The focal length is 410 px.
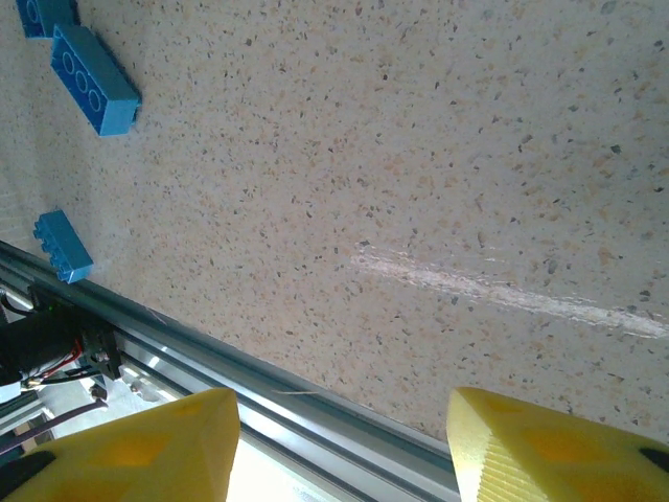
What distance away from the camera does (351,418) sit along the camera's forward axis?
248mm

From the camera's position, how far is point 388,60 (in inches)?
6.19

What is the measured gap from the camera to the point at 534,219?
0.475 ft

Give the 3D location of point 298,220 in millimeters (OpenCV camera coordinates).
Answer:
(-20, -18, 213)

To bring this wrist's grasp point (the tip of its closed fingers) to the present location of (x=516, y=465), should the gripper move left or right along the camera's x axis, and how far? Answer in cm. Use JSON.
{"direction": "right", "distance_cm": 2.5}

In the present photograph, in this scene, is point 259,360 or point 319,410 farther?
point 259,360

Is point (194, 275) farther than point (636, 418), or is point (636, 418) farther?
point (194, 275)

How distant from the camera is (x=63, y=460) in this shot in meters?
0.060

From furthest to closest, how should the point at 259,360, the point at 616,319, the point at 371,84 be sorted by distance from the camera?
the point at 259,360 > the point at 371,84 > the point at 616,319

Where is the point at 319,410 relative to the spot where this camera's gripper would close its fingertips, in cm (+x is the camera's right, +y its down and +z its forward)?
(-1.2, 6.4, 16.7)

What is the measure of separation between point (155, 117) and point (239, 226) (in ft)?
0.303

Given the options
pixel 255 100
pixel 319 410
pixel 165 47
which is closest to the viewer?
pixel 255 100

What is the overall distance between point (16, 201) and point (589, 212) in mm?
564

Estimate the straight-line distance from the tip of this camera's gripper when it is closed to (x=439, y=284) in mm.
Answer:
96

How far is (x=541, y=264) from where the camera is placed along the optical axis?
0.148 meters

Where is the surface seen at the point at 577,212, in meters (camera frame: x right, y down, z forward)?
(0.081, -0.014, 0.136)

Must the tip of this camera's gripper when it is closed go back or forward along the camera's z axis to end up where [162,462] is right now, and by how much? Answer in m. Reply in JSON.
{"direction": "back", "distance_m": 0.033}

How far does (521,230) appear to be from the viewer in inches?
5.85

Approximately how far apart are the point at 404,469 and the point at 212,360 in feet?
0.551

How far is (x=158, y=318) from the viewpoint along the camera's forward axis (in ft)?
1.162

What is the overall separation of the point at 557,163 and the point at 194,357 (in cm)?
29.7

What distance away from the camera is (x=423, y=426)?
0.207 meters

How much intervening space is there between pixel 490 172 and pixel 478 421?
0.329 feet

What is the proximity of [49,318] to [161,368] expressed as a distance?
0.560ft

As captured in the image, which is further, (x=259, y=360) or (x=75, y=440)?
(x=259, y=360)

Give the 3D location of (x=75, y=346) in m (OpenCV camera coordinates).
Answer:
(-0.291, 0.102, 0.453)

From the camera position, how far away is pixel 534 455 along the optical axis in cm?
6.1
